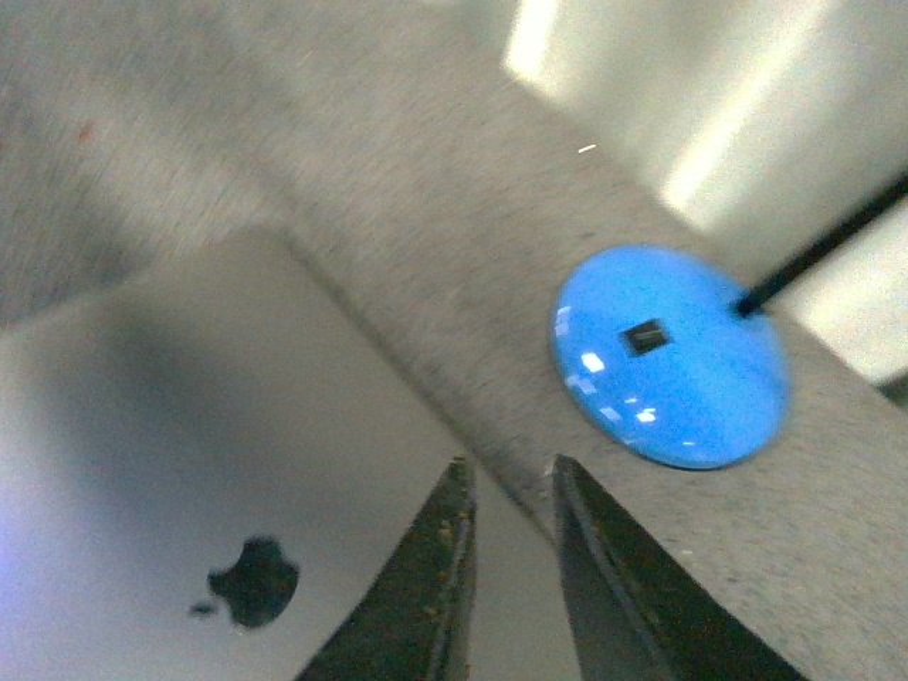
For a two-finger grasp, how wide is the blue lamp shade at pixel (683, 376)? 13.5 centimeters
